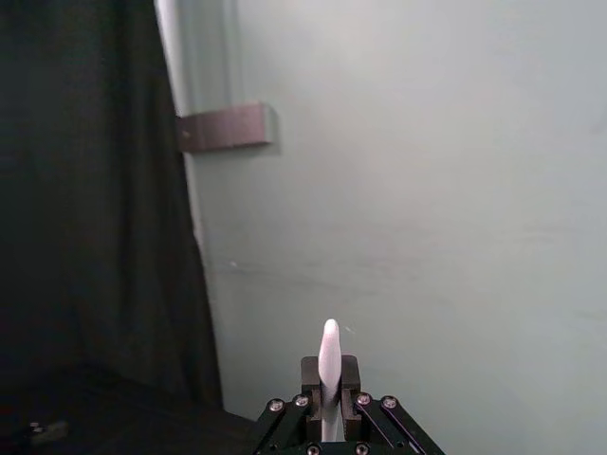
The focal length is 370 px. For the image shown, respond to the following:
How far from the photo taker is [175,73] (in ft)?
3.069

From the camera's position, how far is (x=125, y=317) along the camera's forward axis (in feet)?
3.044

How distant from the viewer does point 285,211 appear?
2.849ft

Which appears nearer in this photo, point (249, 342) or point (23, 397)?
point (23, 397)

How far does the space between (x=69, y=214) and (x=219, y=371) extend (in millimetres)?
573

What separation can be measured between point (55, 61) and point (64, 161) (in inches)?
8.15

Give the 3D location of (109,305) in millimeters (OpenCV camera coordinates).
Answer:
(-470, 189, 904)

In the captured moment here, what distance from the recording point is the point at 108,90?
838 mm

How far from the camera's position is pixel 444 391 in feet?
2.518

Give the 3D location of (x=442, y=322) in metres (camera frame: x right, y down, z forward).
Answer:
(0.280, 0.190, 0.745)

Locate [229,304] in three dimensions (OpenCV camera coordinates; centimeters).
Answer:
(-19.5, 20.6, 100.5)

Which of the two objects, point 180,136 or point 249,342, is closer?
point 180,136

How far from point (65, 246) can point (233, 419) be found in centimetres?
53.4

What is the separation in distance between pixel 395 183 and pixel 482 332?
331 mm

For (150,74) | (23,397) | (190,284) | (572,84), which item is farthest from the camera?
(190,284)

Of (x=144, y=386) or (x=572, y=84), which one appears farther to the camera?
(x=144, y=386)

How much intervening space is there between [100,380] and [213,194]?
1.612 feet

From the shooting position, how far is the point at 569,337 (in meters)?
0.646

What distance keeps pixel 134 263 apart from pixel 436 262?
0.708 meters

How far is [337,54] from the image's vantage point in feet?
2.423

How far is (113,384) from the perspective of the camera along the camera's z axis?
77.7 centimetres

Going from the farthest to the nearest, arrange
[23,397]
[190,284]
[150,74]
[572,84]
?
[190,284], [150,74], [23,397], [572,84]

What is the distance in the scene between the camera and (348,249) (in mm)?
812
